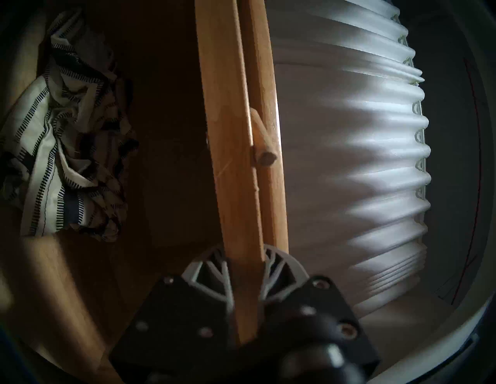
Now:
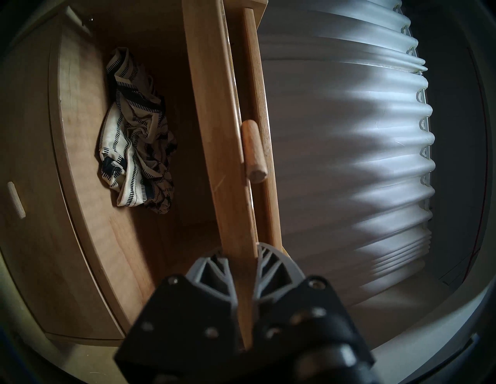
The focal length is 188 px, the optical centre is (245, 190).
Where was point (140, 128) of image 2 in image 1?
[71, 108]
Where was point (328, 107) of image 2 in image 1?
[325, 116]
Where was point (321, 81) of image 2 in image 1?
[319, 88]
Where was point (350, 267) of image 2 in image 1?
[346, 286]
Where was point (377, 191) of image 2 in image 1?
[374, 205]
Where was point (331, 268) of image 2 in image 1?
hidden
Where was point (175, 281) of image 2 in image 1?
on the gripper
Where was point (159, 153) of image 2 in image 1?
[104, 151]
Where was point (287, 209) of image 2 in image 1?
hidden
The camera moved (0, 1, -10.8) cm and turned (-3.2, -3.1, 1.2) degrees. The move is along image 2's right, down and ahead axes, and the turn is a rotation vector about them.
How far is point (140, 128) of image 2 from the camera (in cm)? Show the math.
In image 1: (71, 108)
Lens distortion: too large to triangulate
Depth by eye ≈ 24.4 cm
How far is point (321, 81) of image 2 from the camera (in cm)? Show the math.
In image 1: (319, 88)
Lens distortion: too large to triangulate
Depth by eye ≈ 108.6 cm
